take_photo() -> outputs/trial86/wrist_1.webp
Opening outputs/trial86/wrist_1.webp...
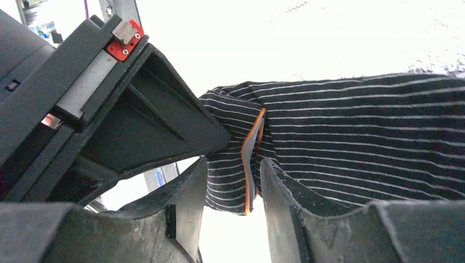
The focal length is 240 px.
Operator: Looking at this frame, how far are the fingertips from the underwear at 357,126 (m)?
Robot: 0.074
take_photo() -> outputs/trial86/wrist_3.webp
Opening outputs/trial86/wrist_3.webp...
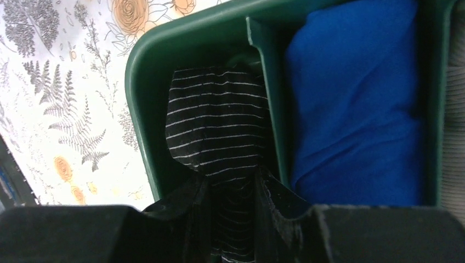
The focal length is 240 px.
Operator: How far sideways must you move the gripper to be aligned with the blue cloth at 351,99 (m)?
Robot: right 0.045
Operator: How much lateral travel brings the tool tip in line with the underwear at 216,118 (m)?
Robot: left 0.007
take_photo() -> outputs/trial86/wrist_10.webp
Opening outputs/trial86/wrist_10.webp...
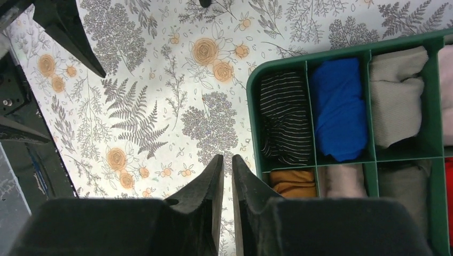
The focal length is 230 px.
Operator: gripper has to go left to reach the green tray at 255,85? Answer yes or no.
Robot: No.
